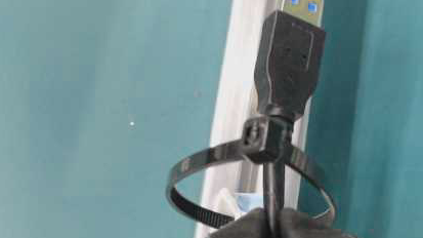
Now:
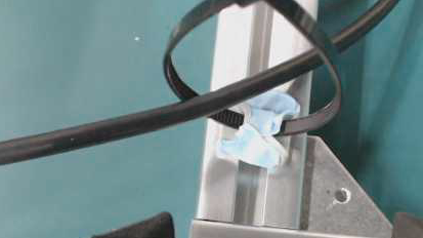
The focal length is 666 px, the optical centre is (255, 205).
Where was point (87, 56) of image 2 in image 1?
[81, 137]
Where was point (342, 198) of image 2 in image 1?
out of view
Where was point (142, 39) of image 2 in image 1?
[138, 123]
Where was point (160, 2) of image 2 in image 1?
[155, 87]
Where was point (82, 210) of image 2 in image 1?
out of view
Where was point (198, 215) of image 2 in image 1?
out of view
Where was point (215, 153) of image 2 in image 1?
out of view
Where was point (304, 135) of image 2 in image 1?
out of view
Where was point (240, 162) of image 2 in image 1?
out of view
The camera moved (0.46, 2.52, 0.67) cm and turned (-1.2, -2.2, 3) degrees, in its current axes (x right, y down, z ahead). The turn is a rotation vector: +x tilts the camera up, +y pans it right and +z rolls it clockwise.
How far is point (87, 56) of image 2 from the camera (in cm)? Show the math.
Same point in image 1: (81, 137)
Lens distortion: small
With the camera's turn undone = (81, 137) rotated by (1.2, 2.2, -3) degrees = (104, 132)
Parallax in y = 132 − 56 = 76 px
Pixels from centre = 132 − 205 = -73 px
Depth = (focal length × move down − pixels from centre × move ahead) ÷ parallax = (666 × 2.52 − (-73) × 0.67) ÷ 76 = (1678.32 − (-48.91)) ÷ 76 = 1727.23 ÷ 76 = 22.7 cm
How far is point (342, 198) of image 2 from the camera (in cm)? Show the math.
Same point in image 1: out of view, so can't triangulate
Estimated depth ≈ 19.5 cm
